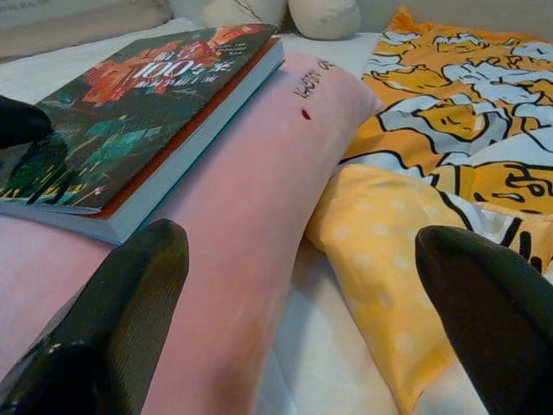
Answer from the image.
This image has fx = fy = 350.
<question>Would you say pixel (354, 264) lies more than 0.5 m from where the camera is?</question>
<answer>No.</answer>
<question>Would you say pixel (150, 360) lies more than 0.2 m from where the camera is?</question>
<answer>No.</answer>
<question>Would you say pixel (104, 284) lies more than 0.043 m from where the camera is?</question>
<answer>Yes.</answer>
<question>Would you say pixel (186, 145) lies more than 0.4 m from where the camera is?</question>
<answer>No.</answer>
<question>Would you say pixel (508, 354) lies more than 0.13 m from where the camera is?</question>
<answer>No.</answer>
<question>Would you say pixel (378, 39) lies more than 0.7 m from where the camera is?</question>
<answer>Yes.</answer>
